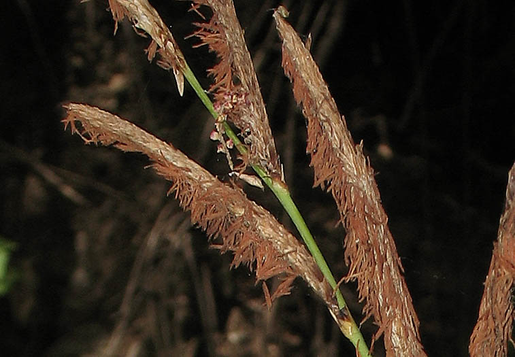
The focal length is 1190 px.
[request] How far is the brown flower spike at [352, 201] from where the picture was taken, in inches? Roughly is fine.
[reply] roughly 7 in
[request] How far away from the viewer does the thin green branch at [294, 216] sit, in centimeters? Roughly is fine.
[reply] roughly 17 cm
